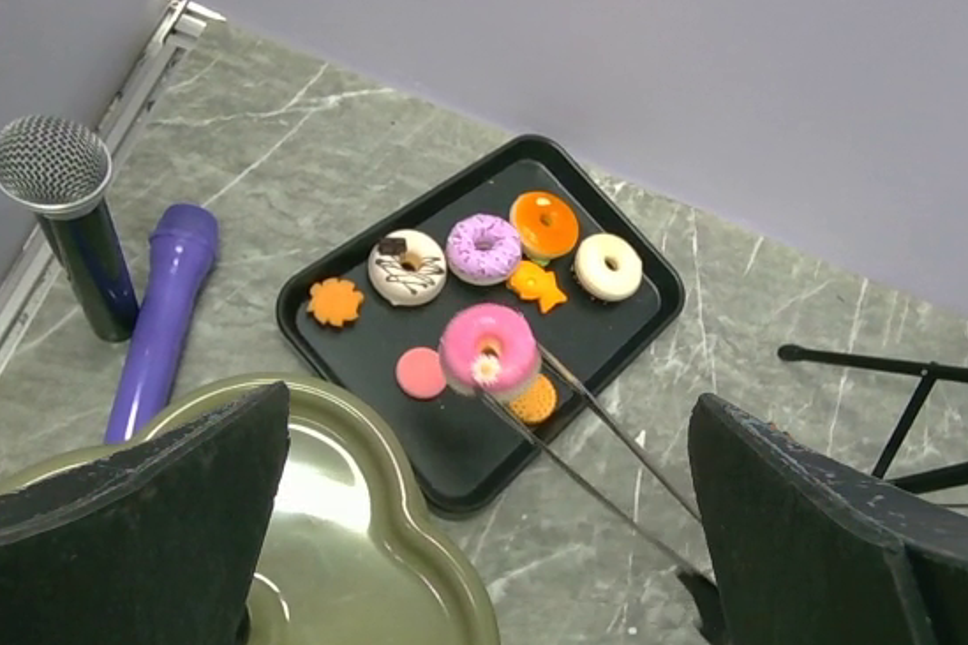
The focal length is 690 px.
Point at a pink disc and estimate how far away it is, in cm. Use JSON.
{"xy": [420, 372], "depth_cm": 58.5}
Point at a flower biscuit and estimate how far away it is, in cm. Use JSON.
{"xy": [334, 302], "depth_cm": 57.2}
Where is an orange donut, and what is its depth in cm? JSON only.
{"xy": [543, 222], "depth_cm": 66.1}
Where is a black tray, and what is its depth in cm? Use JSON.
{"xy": [452, 464], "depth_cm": 56.9}
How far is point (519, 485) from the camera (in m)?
0.582
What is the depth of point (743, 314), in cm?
74.0
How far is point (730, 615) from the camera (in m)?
0.119
